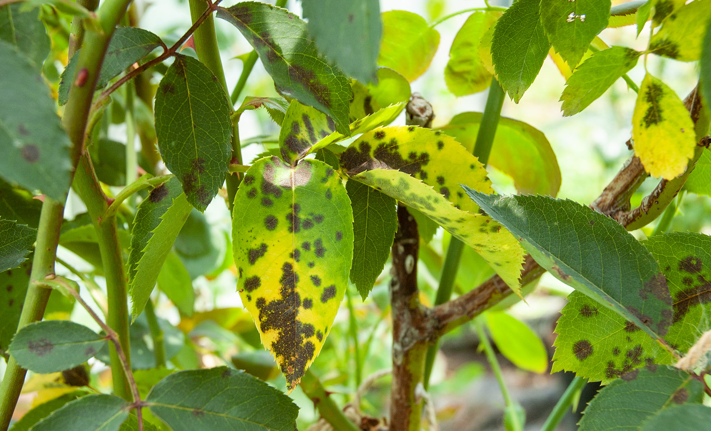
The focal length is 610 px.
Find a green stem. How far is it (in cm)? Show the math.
Pixel: (453, 242)
Opposite edges: (426, 388), (496, 80)
Apparent span = √((496 − 426)² + (388 − 80)²) = 316 px
Physical span ≈ 9.7 cm
Depth = focal length × physical span ÷ apparent span = 610 × 9.7 ÷ 316 = 18.7 cm
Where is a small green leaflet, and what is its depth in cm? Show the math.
Pixel: (292, 255)
Opposite edges: (290, 165), (294, 386)
Apparent span = √((294 − 290)² + (386 − 165)²) = 221 px
Physical span ≈ 4.6 cm
Depth = focal length × physical span ÷ apparent span = 610 × 4.6 ÷ 221 = 12.7 cm
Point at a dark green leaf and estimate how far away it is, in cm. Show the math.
Pixel: (588, 255)
Opposite edges: (464, 187), (670, 311)
Apparent span = √((670 − 464)² + (311 − 187)²) = 240 px
Physical span ≈ 5.0 cm
Depth = focal length × physical span ÷ apparent span = 610 × 5.0 ÷ 240 = 12.7 cm
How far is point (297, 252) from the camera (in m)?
0.128
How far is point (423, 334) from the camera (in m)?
0.205
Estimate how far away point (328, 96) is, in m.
0.127
